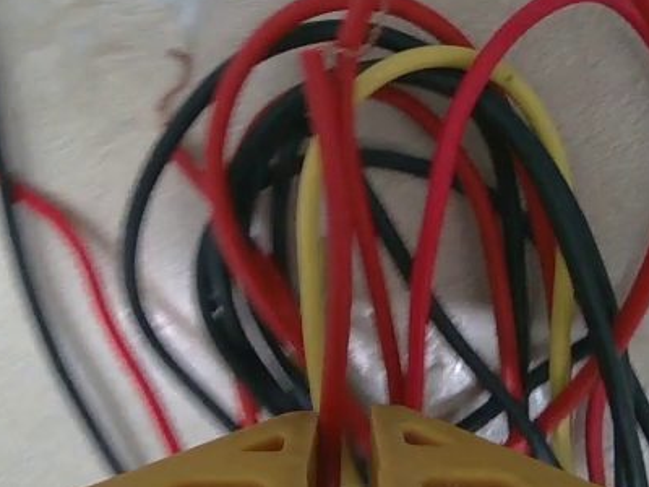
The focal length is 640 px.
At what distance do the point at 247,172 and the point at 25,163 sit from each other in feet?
0.159

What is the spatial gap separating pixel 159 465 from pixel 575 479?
4.7cm

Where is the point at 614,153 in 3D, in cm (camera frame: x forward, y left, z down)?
(10.2, -4.7, -1.5)

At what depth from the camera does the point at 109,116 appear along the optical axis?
116mm

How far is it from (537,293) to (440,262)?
18 mm

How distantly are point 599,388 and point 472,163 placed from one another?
4.5 cm

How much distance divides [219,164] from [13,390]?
0.081 meters

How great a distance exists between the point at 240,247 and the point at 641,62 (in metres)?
0.069

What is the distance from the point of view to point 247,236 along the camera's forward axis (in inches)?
4.32

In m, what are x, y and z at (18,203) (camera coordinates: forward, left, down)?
(0.126, 0.060, -0.008)

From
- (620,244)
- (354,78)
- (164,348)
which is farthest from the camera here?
(164,348)

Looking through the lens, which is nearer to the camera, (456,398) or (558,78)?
(558,78)

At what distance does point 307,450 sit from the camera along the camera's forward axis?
0.264 ft

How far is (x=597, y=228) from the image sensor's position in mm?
106

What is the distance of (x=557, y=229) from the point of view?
9.2 cm

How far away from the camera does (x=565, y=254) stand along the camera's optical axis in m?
0.093

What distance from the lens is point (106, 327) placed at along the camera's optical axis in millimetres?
129

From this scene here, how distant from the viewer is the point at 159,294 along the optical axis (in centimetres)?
12.7

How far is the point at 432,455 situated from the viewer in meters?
0.077

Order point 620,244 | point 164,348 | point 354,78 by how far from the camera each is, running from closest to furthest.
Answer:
point 354,78, point 620,244, point 164,348

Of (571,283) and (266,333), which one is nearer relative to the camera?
(571,283)

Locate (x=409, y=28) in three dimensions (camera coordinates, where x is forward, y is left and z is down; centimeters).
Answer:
(10.1, -1.4, -3.5)
